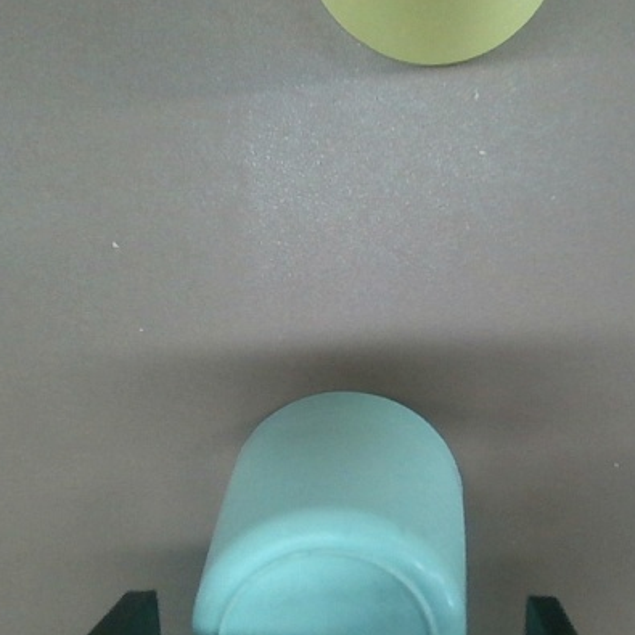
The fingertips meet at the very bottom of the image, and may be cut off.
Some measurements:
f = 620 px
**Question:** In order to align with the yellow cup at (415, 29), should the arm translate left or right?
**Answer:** right

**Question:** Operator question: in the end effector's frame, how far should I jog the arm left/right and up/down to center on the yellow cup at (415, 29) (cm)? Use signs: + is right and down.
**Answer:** (1.8, -15.3)

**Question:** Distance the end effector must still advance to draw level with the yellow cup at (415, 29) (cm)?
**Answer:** 1.7

